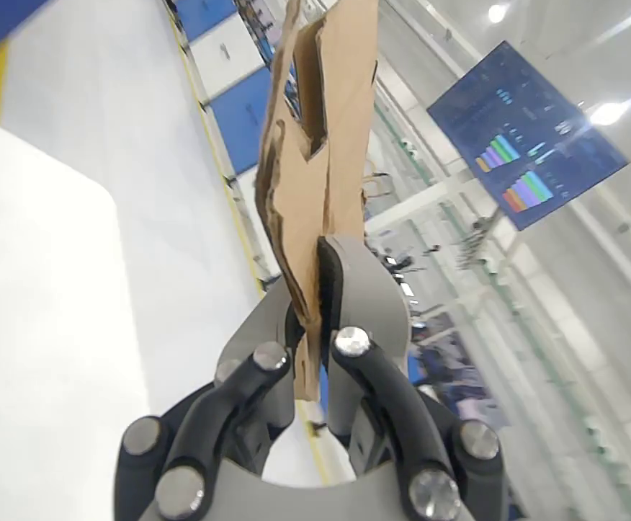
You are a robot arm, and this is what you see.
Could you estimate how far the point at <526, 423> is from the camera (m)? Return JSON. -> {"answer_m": 4.93}
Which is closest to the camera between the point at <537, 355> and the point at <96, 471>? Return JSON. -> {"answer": "point at <96, 471>"}
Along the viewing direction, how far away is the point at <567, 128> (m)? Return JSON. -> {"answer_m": 3.10}
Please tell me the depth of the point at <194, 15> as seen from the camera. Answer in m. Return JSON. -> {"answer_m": 5.47}
